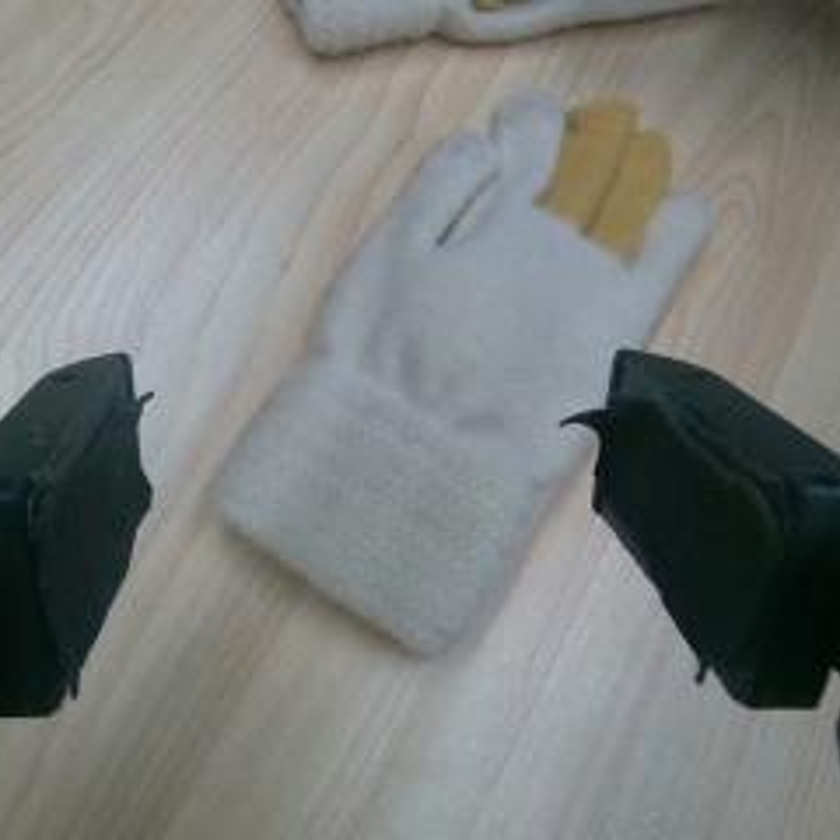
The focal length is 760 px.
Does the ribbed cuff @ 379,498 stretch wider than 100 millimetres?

No

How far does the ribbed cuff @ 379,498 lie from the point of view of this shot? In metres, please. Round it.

0.19 metres

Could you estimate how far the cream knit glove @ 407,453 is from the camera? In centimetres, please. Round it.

20 centimetres

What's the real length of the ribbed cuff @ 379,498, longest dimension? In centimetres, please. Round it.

8 centimetres

